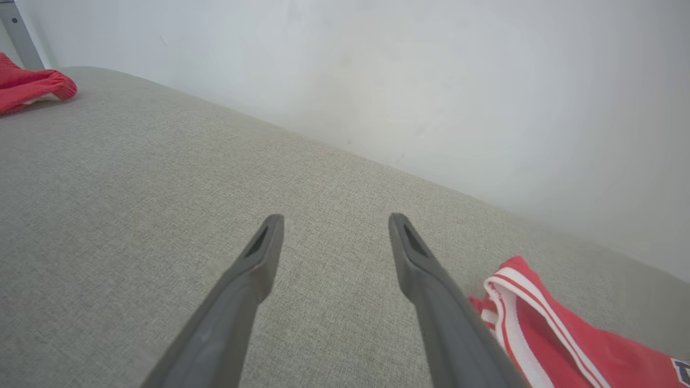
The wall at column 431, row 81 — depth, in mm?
From where the picture was taken, the wall at column 431, row 81 is about 407 millimeters away.
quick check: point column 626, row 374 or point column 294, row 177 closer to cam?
Out of point column 626, row 374 and point column 294, row 177, closest to the camera is point column 626, row 374.
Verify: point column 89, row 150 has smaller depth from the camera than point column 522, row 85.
yes
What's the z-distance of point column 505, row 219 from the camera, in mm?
The picture puts point column 505, row 219 at a depth of 300 millimeters.
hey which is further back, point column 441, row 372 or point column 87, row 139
Of point column 441, row 372 and point column 87, row 139, the one farther from the camera is point column 87, row 139.
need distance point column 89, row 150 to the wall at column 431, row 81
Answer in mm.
The distance from point column 89, row 150 to the wall at column 431, row 81 is 431 millimeters.
